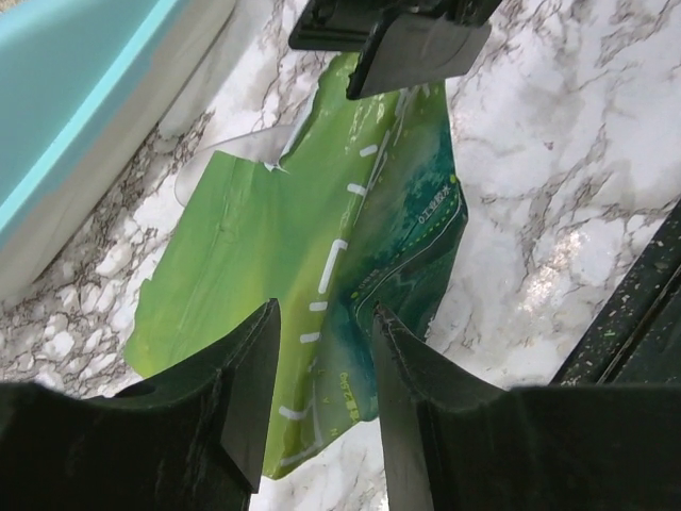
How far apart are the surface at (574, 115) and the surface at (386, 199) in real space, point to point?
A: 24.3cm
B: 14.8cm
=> A
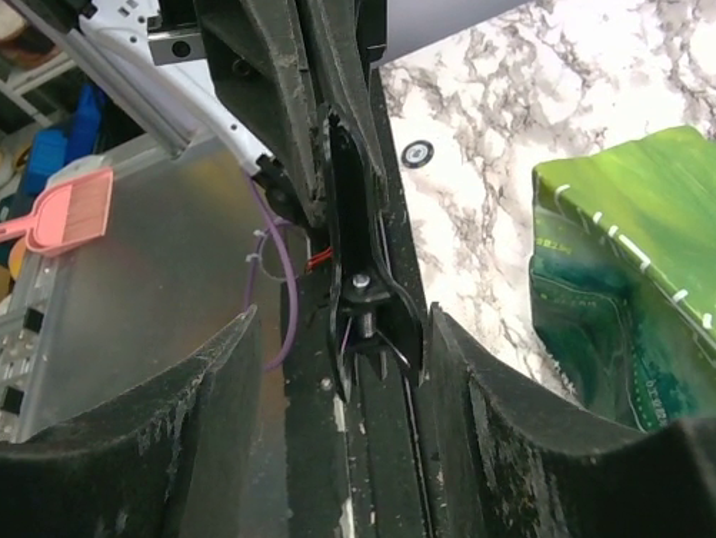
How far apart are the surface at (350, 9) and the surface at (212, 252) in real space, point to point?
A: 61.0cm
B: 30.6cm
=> A
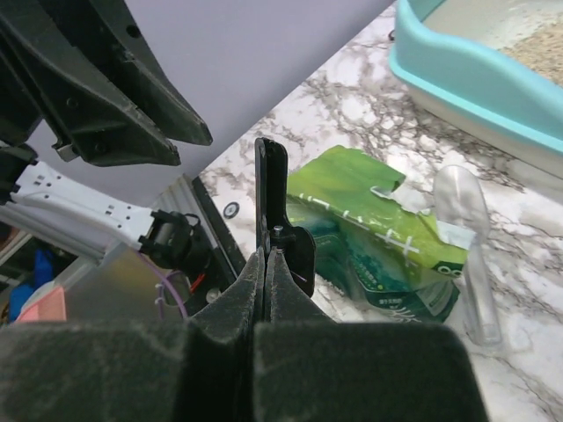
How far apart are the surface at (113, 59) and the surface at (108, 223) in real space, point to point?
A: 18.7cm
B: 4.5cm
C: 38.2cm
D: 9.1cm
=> C
